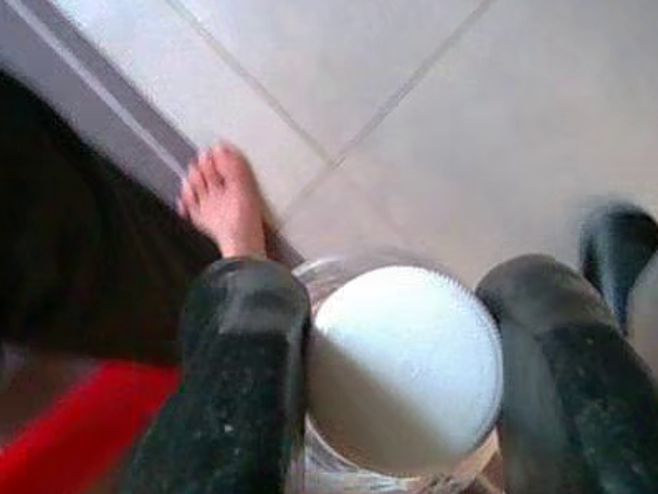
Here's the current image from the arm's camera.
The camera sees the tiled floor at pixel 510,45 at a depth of 59.8cm.
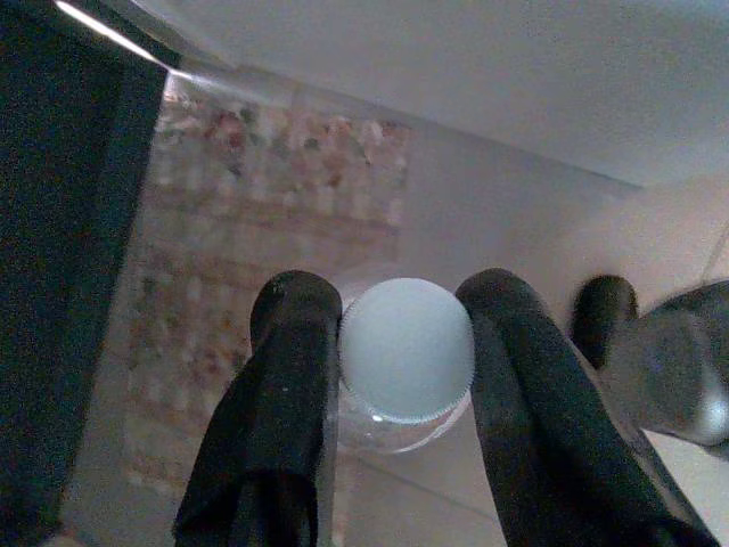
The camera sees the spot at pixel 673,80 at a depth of 26.9cm.
